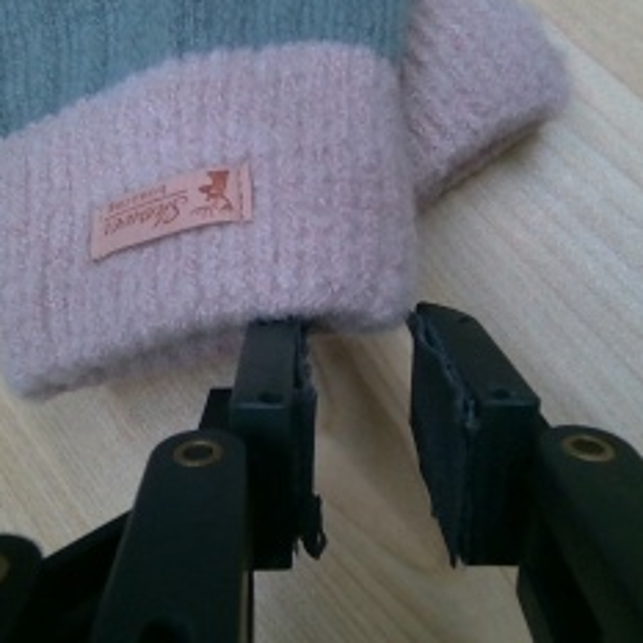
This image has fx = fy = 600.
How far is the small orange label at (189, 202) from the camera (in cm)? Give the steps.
Physical size ≈ 3.0 cm
Endpoints: (93, 227), (248, 188)
Size in pixels = √((248 - 93)² + (227 - 188)²) = 160 px
Depth = focal length × physical size / size in pixels = 600 × 3.0 / 160 = 11.2 cm
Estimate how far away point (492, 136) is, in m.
0.115
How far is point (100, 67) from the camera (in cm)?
11.8
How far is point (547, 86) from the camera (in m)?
0.115
